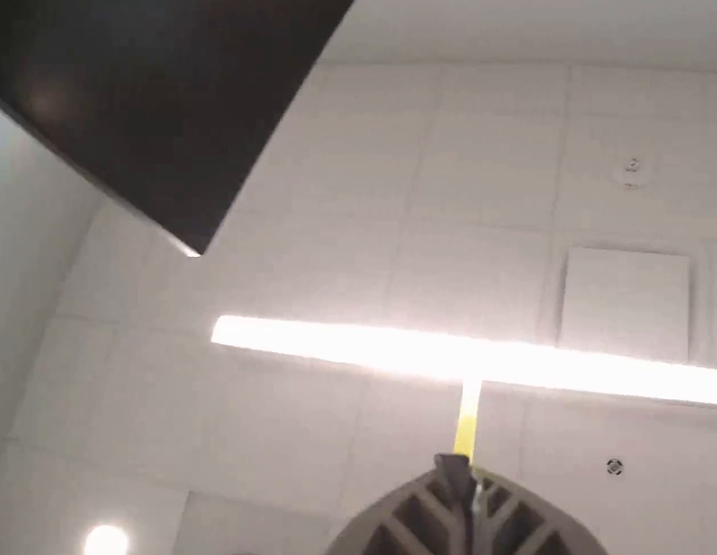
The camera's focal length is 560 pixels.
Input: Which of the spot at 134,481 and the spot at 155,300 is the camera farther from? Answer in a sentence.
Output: The spot at 155,300 lies farther out.
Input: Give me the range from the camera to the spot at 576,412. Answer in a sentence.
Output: I'd estimate 5.7 ft.
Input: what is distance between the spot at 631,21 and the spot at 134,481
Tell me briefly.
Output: Around 9.0 ft, point to point.
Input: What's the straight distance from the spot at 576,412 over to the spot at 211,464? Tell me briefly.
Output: 4.4 ft or so.
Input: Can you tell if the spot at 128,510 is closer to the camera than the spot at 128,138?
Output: no
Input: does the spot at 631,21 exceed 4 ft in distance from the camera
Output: yes
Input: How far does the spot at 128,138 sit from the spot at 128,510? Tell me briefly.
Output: About 7.4 ft apart.
